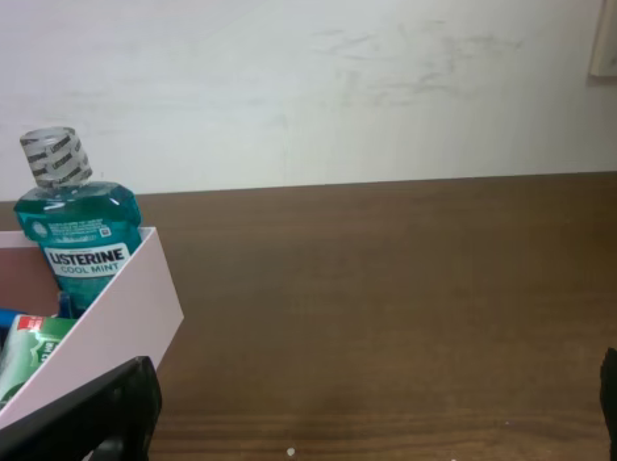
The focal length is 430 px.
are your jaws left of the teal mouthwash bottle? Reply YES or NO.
NO
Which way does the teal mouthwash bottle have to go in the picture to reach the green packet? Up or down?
down
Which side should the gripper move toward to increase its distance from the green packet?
right
